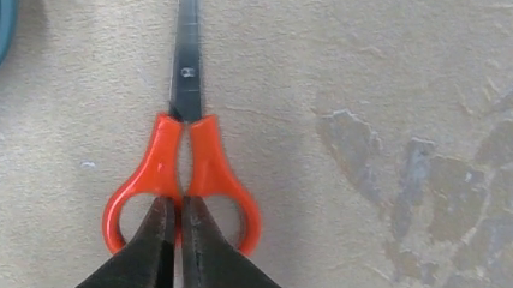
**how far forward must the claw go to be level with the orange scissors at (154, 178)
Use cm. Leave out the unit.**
0.5

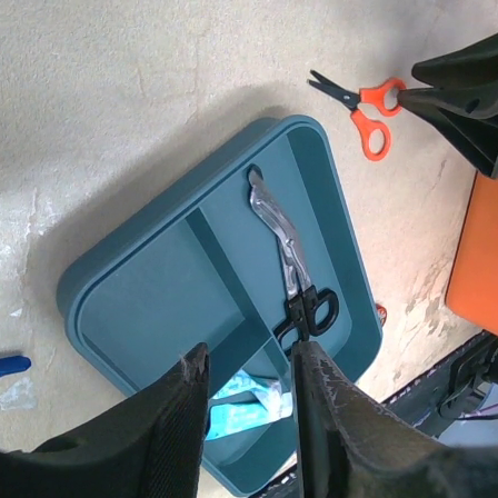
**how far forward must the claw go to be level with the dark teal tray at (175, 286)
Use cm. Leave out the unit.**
8.1

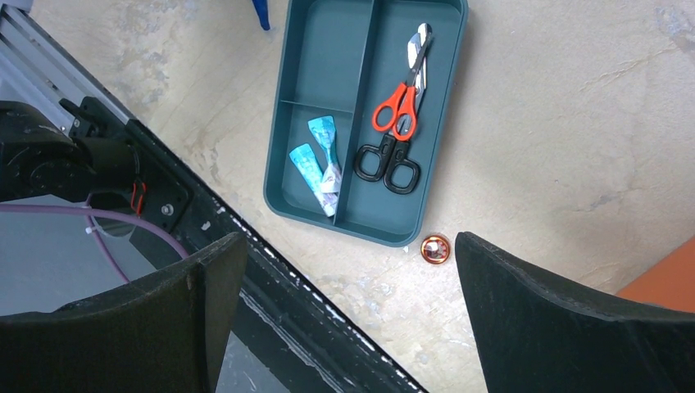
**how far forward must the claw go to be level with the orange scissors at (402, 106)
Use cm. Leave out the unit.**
18.1

